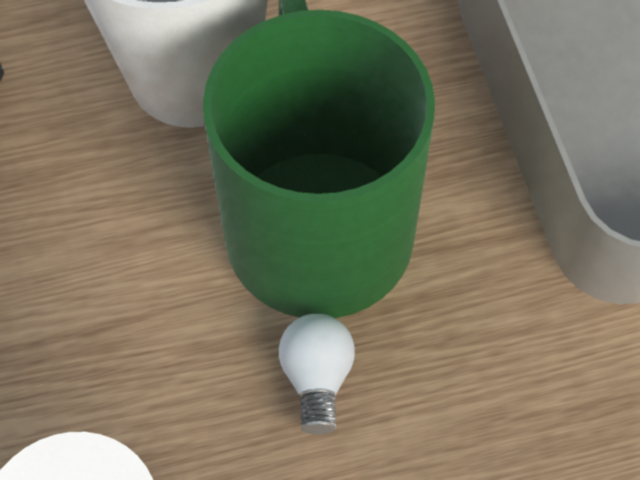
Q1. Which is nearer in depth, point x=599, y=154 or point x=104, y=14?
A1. Point x=104, y=14

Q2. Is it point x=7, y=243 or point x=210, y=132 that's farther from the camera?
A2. Point x=7, y=243

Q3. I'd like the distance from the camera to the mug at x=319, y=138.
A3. 18.5in

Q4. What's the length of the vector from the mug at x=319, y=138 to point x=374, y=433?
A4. 5.1in

